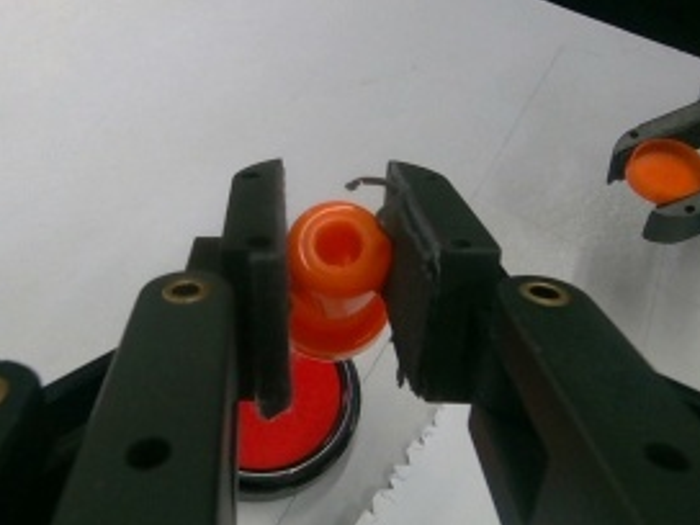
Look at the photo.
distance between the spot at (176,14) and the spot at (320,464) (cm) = 28
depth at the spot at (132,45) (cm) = 30
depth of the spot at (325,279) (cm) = 10
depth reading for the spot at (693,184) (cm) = 22
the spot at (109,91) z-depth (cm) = 27
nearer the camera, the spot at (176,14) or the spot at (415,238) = spot at (415,238)
